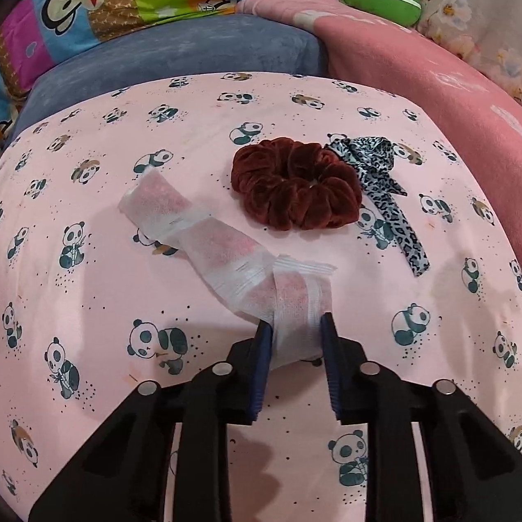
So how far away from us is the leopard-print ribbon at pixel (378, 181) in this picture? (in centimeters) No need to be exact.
17 cm
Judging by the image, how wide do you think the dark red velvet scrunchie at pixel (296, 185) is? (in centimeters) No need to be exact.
8 cm
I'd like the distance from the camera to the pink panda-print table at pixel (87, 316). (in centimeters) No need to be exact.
10 cm
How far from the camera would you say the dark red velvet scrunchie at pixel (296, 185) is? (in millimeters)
134 mm
